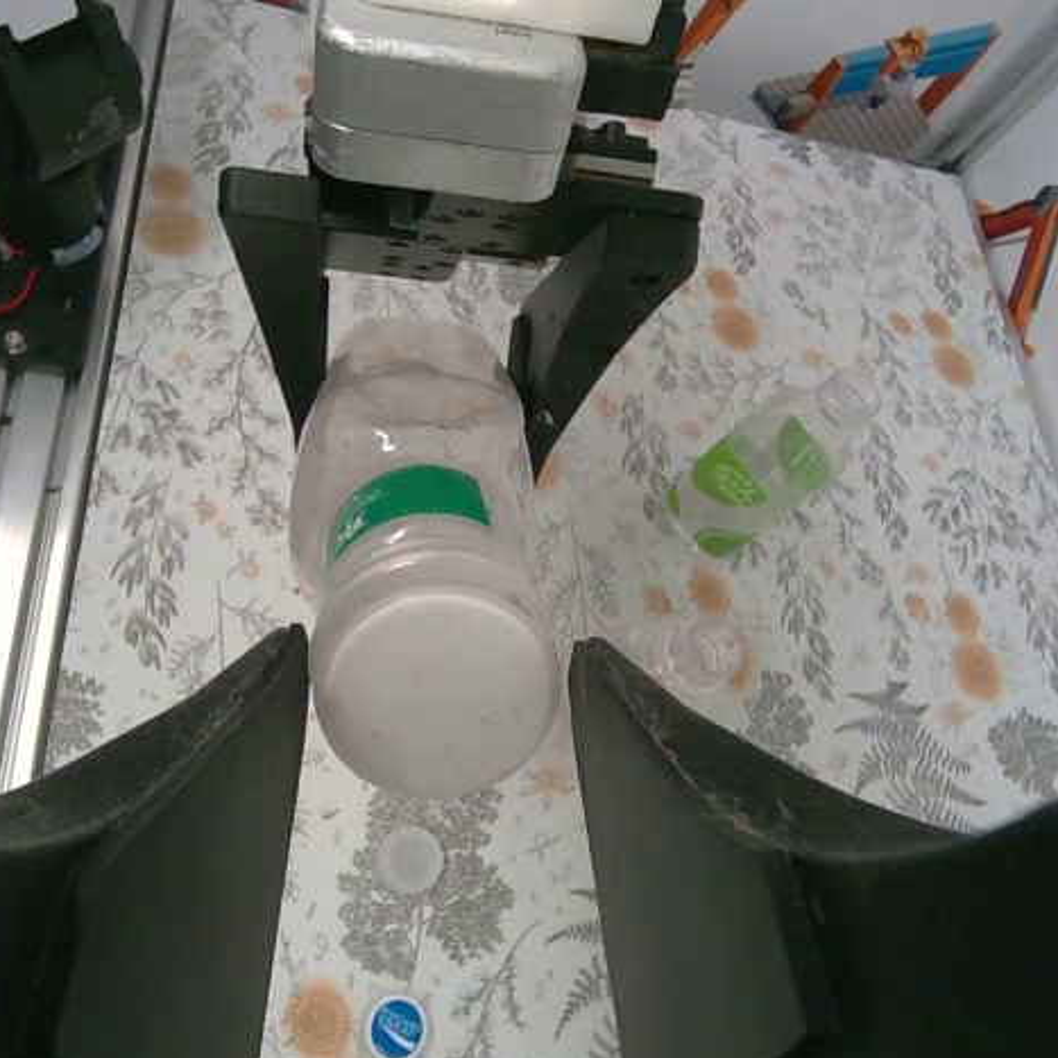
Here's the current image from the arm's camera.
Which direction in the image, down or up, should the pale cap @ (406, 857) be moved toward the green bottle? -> up
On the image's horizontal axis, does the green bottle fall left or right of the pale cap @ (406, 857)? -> right
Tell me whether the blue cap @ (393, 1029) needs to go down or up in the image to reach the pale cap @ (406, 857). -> up
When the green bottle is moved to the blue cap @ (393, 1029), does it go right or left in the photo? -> left
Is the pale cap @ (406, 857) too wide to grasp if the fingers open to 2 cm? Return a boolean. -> true
